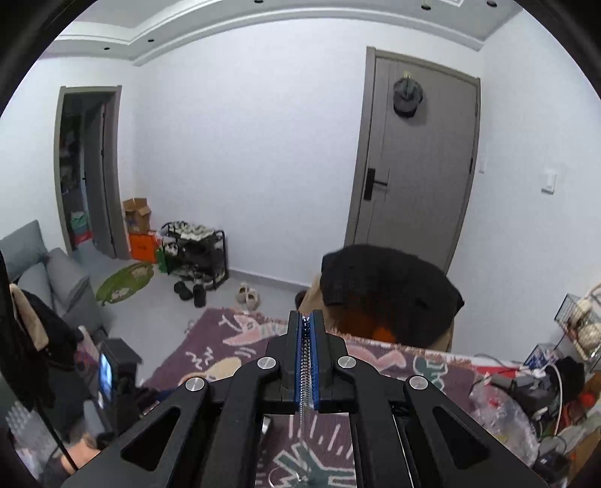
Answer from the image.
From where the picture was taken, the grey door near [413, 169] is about 1.40 m away.
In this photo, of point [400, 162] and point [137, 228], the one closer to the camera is point [400, 162].
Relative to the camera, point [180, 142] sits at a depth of 1.69 m.
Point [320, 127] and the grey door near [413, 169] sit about 0.71 m from each other.
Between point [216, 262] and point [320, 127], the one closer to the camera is point [320, 127].
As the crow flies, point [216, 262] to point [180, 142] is 1.17 m.
